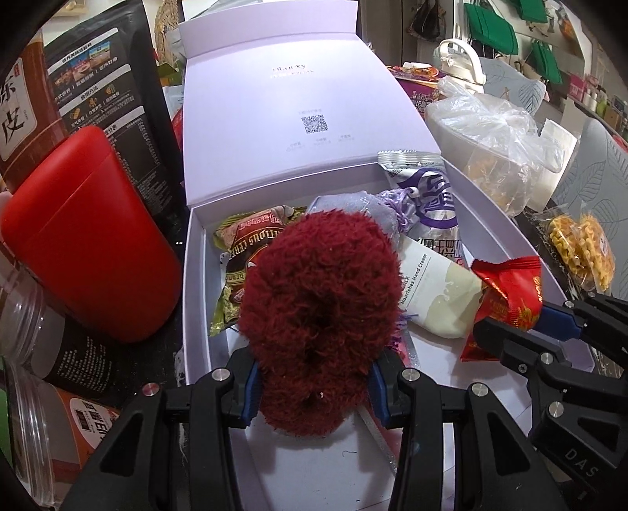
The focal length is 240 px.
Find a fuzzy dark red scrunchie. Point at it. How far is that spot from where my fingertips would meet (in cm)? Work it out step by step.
Where the fingertips would meet: pixel (312, 329), depth ≈ 13.1 cm
Fuzzy dark red scrunchie: pixel (319, 311), depth ≈ 7.7 cm
Ahead = object depth - fingertip depth = 7.7 - 13.1 = -5.4 cm
Right of the fingertips ≈ 0.2 cm
Down from the fingertips ≈ -2.0 cm
Distance = √(ahead² + right² + down²) = √((-5.4)² + 0.2² + (-2.0)²) = 5.8 cm
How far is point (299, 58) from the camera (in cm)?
18.8
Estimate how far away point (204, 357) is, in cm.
11.1
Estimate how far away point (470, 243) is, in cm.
18.1
